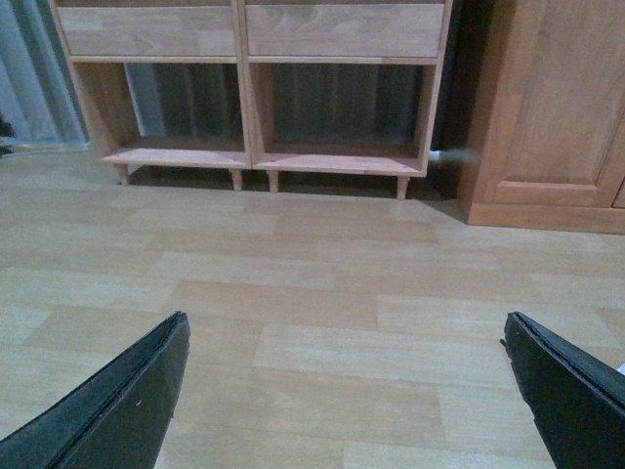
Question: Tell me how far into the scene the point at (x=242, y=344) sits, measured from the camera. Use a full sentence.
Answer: Along the camera's viewing axis, the point at (x=242, y=344) is 31.5 inches out.

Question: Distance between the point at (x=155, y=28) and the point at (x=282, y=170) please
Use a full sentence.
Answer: Going straight from the point at (x=155, y=28) to the point at (x=282, y=170) covers 24.0 inches.

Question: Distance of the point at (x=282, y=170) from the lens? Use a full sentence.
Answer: Judging by eye, the point at (x=282, y=170) is 58.5 inches from the camera.

